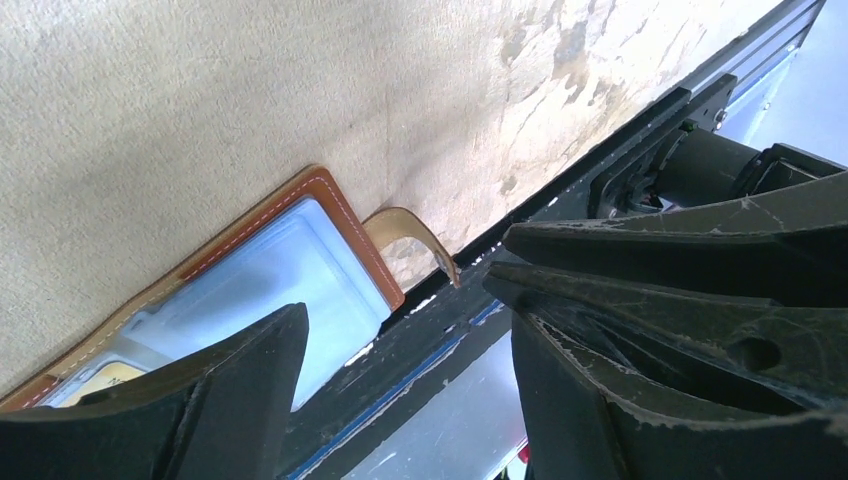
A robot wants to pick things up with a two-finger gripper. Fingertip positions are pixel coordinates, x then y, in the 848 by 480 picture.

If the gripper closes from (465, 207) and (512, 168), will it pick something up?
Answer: No

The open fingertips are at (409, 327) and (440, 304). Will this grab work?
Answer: No

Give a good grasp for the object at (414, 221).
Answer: [[409, 266], [448, 227]]

